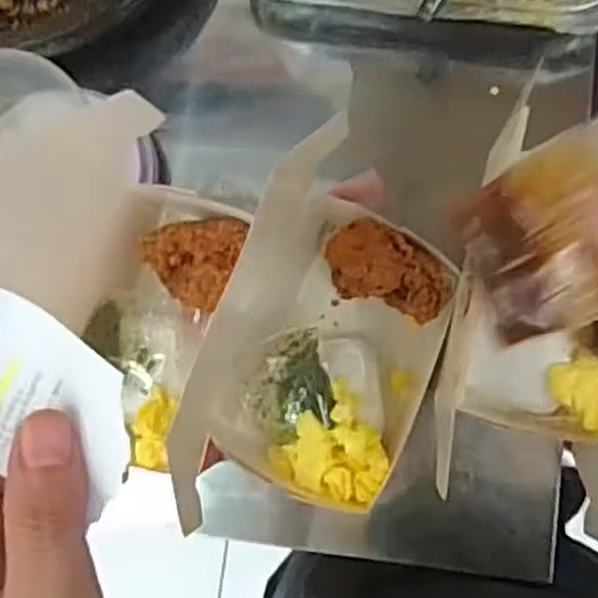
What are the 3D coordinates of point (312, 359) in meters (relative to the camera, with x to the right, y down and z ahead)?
(0.011, 0.042, 0.540)

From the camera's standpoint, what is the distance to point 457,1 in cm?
53.1

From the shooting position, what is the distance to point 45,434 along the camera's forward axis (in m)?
0.233

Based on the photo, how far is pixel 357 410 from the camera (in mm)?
535

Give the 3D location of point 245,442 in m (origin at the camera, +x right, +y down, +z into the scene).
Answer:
(-0.035, 0.098, 0.541)

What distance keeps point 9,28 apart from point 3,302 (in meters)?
0.434

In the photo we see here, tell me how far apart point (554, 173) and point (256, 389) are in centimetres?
31.8

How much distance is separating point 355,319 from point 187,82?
10.04 inches

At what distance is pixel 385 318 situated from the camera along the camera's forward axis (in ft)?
1.912

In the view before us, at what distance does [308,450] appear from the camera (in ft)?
1.740

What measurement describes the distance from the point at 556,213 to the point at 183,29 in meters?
0.490

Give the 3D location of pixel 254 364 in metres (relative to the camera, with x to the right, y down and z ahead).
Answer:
(-0.029, 0.045, 0.543)

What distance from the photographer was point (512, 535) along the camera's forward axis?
0.563 metres

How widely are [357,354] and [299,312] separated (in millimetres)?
65

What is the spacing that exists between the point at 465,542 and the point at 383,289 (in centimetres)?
20.6

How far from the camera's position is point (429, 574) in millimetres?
585

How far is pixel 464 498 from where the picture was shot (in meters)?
0.577

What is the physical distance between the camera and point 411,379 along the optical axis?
1.893 ft
